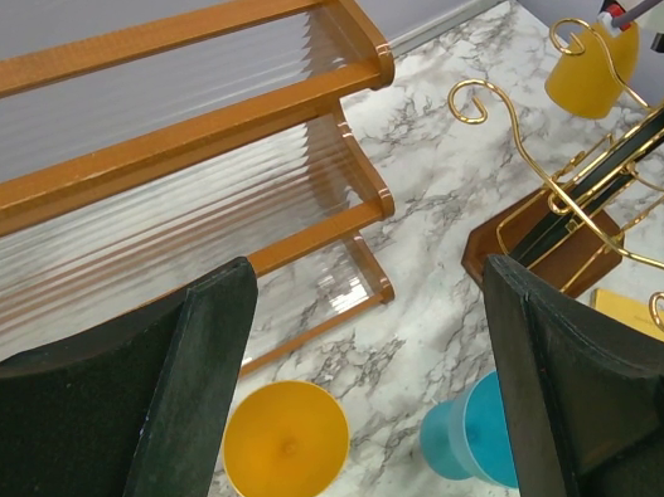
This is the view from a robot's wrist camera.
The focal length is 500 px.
Q1. To swap the yellow cup near (285, 438) and the curled gold hook near (612, 243), which way should someone at the camera slide the yellow cup near (285, 438), right or left?
A1. Right.

Q2. If a pointer landed on the curled gold hook near (612, 243) when it was meant for the yellow cup near (285, 438), which direction would correct it, right or left?
A2. Left.

